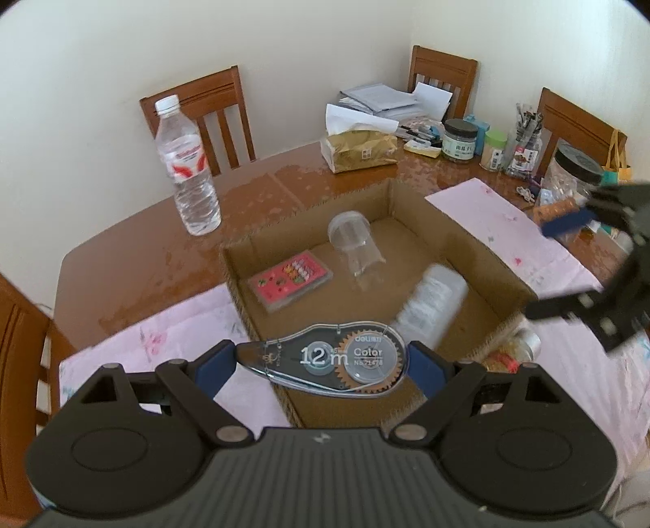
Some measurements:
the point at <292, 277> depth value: 0.349 metres
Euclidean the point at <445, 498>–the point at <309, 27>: 1.403 metres
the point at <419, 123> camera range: 0.661 metres
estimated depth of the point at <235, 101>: 0.993 metres
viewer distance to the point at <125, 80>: 0.744 metres
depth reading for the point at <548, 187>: 0.386 metres
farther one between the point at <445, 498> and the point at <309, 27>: the point at <309, 27>
